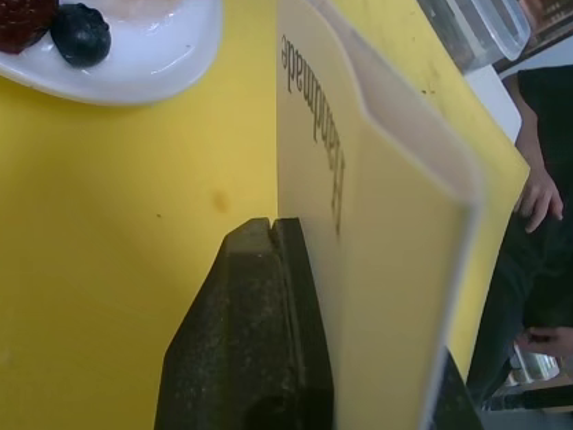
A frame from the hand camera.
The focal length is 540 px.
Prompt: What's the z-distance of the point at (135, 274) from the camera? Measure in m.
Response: 0.121 meters.

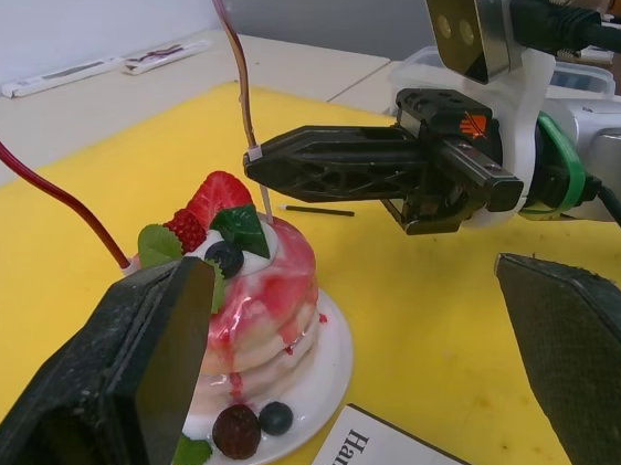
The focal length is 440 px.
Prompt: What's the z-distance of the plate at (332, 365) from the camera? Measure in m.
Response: 0.212 meters.

